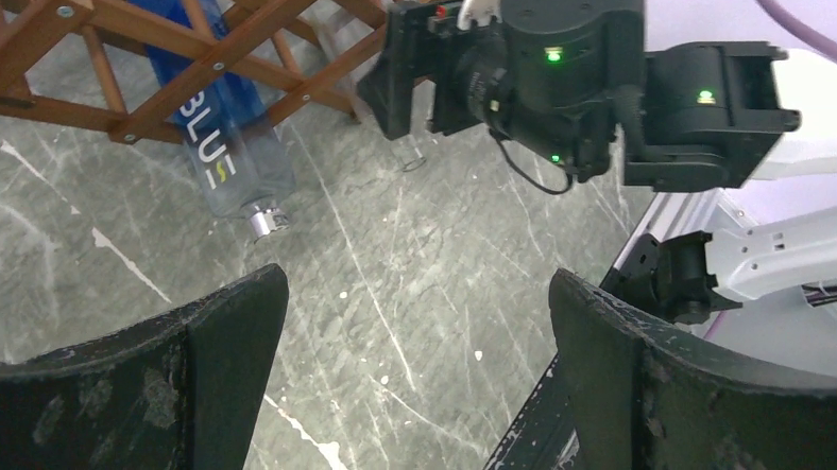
jaw tips to the bottle at pixel column 232, row 141 forward along the tool axis ... 211 millimetres
the bottle at pixel column 232, row 141 sideways distance from gripper ... left: 167 millimetres
